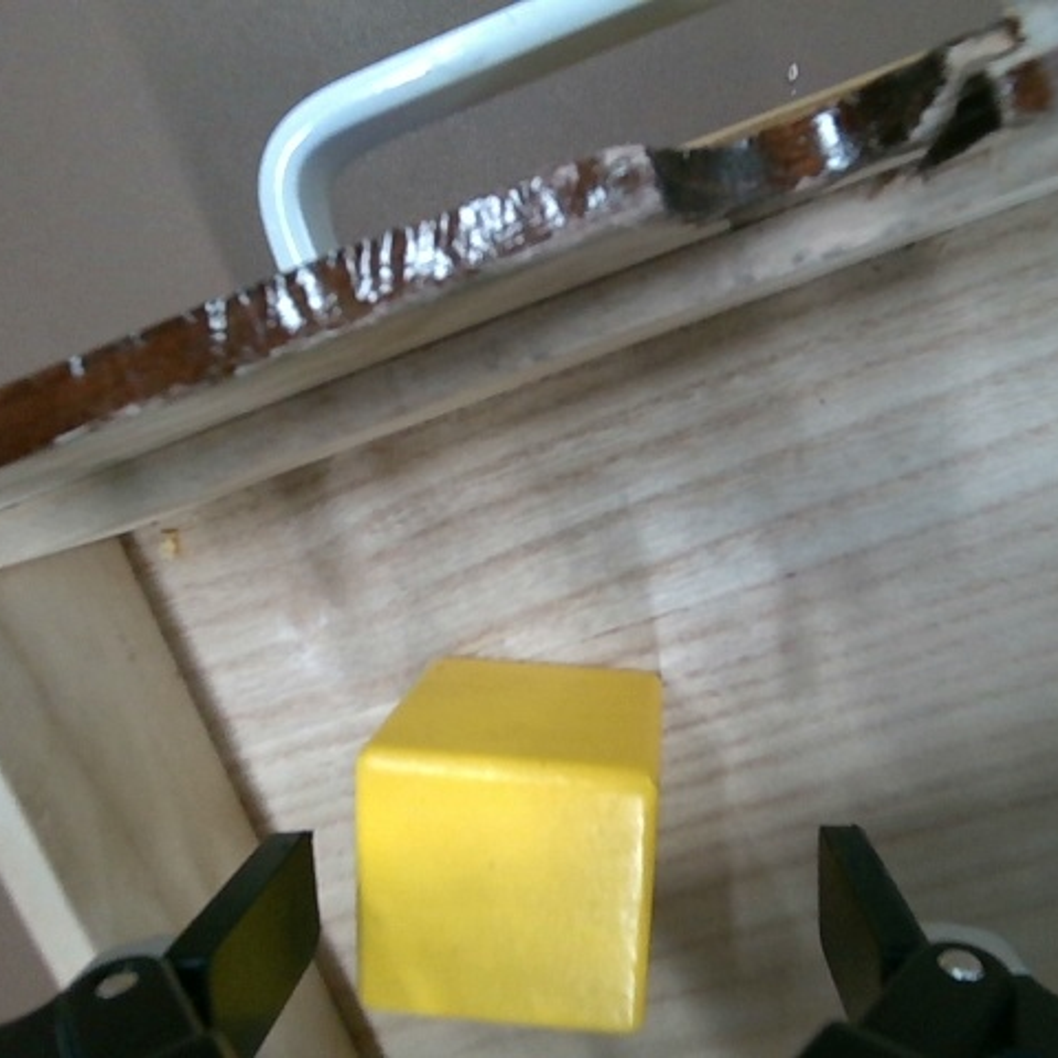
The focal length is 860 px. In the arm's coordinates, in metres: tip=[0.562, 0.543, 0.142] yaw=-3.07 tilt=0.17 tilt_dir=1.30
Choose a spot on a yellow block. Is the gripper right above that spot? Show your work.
Yellow block: at (510, 776)
Going straight down, the gripper lands at: (568, 842)
Error right in the picture ≈ -0.006 m
Error up in the picture ≈ 0.029 m
Picture right, in the arm's axes = (cos(yaw), sin(yaw)) = (cos(-3.07), sin(-3.07)) = (-0.997, -0.072)
Picture up, in the arm's axes = (-sin(yaw), cos(yaw)) = (0.072, -0.997)
Move = error right × picture right + error up × picture up = -0.006 × (-0.997, -0.072) + 0.029 × (0.072, -0.997) = (0.008, -0.028) m
Target = tip + move = (0.562, 0.543) + (0.008, -0.028) = (0.570, 0.515) m
Distance to move = √(0.008² + (-0.028)²) = 0.029 m
Lined up (within 0.02 m)? 0.029 ≥ 0.02, so no
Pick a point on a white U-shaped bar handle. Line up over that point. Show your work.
White U-shaped bar handle: at (527, 38)
Going straight down, the gripper lands at: (568, 842)
Error right in the picture ≈ -0.003 m
Error up in the picture ≈ 0.140 m
Picture right, in the arm's axes = (cos(yaw), sin(yaw)) = (cos(-3.07), sin(-3.07)) = (-0.997, -0.072)
Picture up, in the arm's axes = (-sin(yaw), cos(yaw)) = (0.072, -0.997)
Move = error right × picture right + error up × picture up = -0.003 × (-0.997, -0.072) + 0.140 × (0.072, -0.997) = (0.013, -0.139) m
Target = tip + move = (0.562, 0.543) + (0.013, -0.139) = (0.575, 0.404) m
Distance to move = √(0.013² + (-0.139)²) = 0.140 m
Lined up to begin with (within 0.02 m)? 0.140 ≥ 0.02, so no
